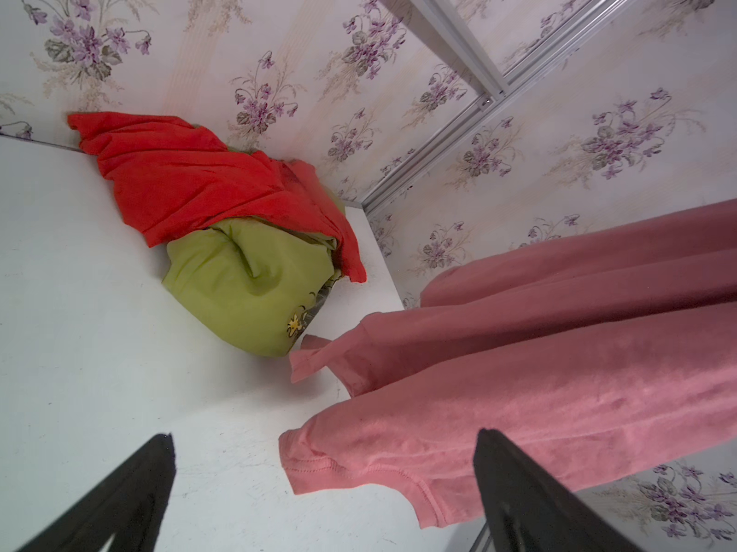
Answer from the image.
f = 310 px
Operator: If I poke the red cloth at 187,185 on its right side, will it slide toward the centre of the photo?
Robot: No.
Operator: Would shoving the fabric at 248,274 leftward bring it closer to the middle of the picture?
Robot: No.
